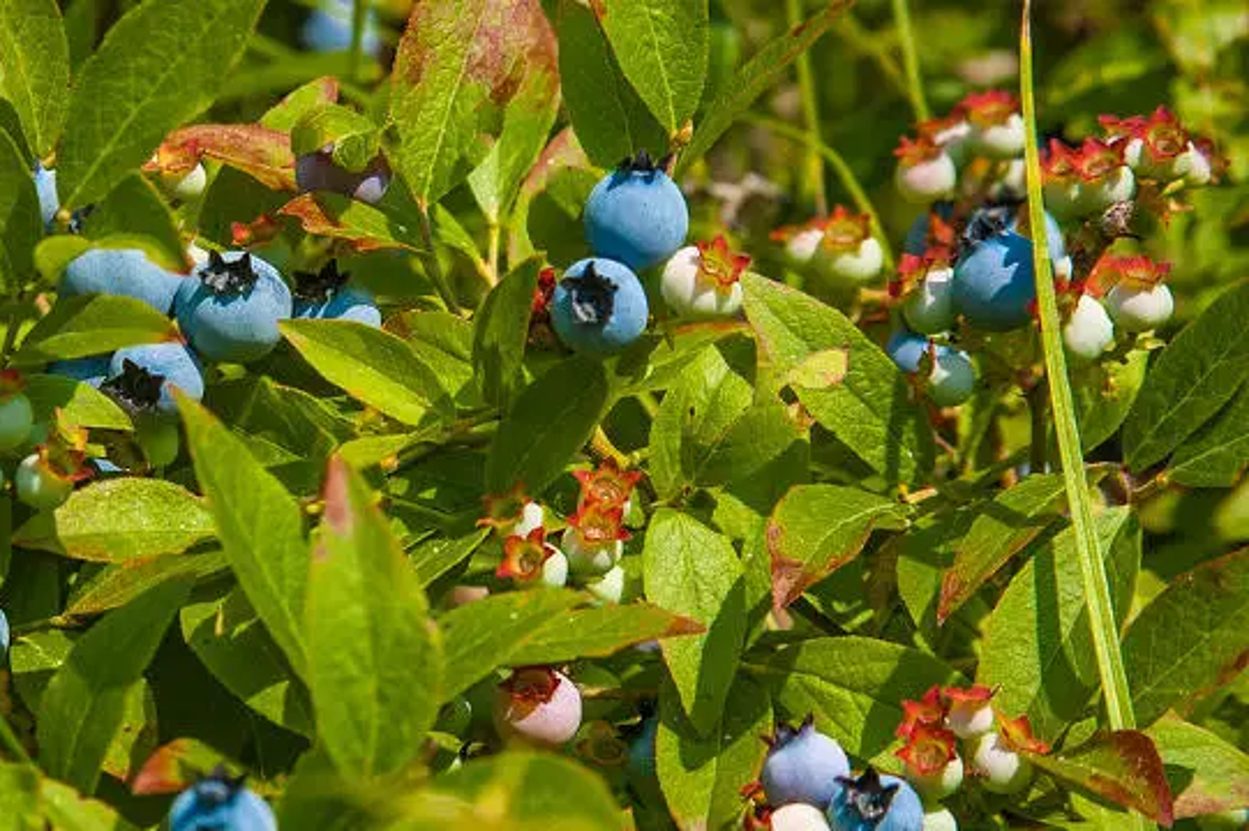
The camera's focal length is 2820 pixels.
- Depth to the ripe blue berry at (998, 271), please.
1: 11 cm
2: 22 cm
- 2
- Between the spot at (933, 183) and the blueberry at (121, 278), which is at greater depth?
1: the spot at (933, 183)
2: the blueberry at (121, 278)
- 1
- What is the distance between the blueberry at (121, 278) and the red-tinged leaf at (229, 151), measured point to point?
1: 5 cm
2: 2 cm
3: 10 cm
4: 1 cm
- 2
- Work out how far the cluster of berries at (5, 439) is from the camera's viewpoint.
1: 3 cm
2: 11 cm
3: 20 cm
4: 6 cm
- 3
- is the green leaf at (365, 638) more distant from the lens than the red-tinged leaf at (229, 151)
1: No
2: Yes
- 1
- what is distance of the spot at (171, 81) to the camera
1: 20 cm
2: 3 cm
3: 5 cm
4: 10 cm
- 1
